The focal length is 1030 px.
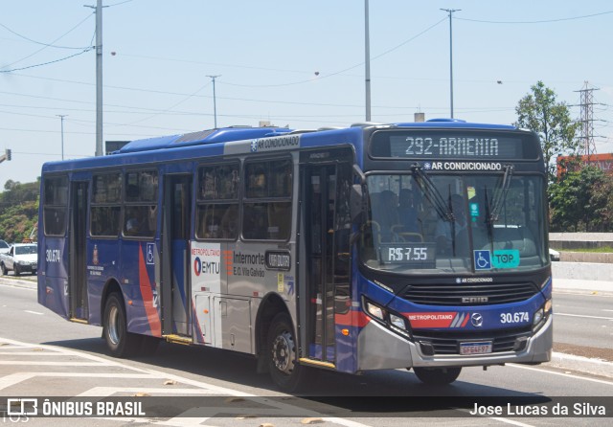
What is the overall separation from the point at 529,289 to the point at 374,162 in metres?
2.25

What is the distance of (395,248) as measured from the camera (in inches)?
432

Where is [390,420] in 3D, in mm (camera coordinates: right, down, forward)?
(843, 2087, 10406)

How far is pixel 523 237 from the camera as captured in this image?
37.8ft

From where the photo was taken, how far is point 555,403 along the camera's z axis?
1145 centimetres

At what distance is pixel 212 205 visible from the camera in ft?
46.8

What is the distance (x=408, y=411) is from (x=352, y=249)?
1.83m

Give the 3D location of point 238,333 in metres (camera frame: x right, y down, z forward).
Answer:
(-0.89, 1.57, 13.49)

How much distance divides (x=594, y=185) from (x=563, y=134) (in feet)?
16.0

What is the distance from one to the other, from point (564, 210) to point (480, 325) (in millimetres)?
64625

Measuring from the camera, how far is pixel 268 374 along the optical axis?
14.3 m

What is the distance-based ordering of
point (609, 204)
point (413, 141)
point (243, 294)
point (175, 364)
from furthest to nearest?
point (609, 204)
point (175, 364)
point (243, 294)
point (413, 141)

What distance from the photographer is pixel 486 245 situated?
11250mm

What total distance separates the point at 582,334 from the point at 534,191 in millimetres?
8478

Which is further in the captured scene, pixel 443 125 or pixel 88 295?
pixel 88 295

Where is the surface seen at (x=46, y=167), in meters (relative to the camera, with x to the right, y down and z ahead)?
(-4.93, -0.88, 19.61)

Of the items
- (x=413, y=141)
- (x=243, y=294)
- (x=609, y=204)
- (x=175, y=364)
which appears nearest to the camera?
(x=413, y=141)

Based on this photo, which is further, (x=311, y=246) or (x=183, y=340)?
(x=183, y=340)

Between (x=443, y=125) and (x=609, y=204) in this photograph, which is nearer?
(x=443, y=125)

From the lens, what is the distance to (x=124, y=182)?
16.8 meters

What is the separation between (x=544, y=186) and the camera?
1188 centimetres

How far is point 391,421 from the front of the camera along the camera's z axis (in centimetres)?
1035

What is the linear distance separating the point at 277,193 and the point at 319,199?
0.89m
